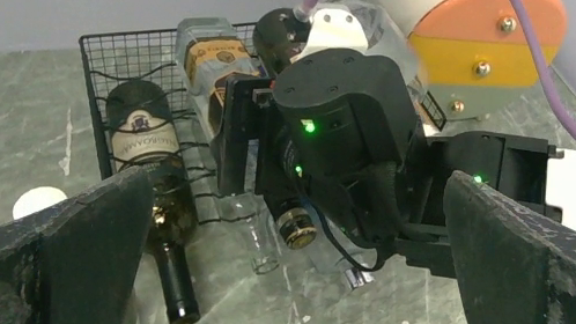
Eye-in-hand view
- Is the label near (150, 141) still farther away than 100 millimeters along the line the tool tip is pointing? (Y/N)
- Y
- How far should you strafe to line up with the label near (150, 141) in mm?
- Left by 179 millimeters
